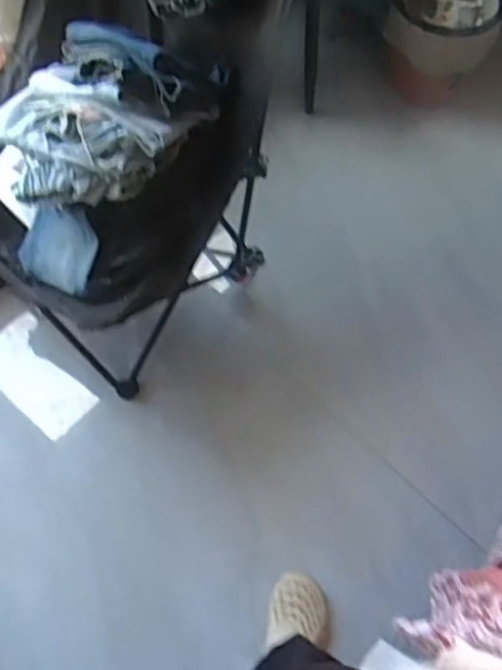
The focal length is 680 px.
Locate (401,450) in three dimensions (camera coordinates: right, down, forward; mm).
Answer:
(309, 234, 1382)

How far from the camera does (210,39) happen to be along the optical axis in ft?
3.646

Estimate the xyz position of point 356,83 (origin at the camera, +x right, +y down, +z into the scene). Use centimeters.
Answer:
(27.4, -65.4, 171.2)

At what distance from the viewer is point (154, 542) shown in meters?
1.324

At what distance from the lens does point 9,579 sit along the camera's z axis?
1.306m

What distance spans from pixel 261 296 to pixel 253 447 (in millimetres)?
332

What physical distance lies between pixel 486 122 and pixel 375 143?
0.303 m

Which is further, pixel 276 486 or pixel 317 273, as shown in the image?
pixel 317 273

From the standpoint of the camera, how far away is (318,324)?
1.494m

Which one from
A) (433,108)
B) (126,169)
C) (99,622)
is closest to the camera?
(126,169)

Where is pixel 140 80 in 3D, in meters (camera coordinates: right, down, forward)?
(-0.165, -0.385, 1.015)

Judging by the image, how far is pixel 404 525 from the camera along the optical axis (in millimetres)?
1312

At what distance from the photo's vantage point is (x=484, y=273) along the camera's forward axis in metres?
1.542

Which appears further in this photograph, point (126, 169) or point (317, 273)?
point (317, 273)

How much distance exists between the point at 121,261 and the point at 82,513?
539mm

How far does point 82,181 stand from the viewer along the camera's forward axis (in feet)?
3.479

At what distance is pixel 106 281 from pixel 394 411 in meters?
0.664

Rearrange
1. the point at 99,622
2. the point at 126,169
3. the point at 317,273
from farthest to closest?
the point at 317,273
the point at 99,622
the point at 126,169

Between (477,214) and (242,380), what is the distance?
71.5 cm

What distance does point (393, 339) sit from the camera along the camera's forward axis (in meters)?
1.489

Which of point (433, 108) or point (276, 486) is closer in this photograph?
point (276, 486)

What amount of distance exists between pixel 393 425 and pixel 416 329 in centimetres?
23.4

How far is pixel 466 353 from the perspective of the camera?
4.815ft
